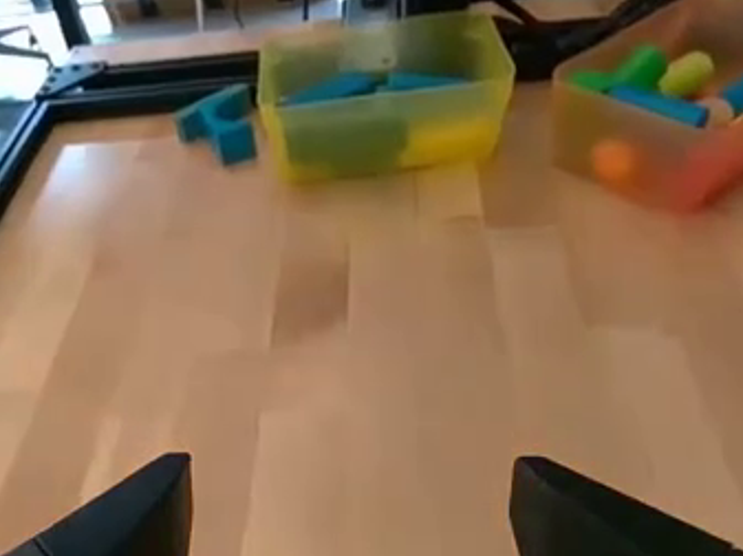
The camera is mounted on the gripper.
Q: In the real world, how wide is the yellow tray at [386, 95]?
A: The width across the yellow tray at [386, 95] works out to 175 mm.
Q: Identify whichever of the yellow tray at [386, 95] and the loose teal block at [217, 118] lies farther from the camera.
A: Of the yellow tray at [386, 95] and the loose teal block at [217, 118], the camera is farther from the loose teal block.
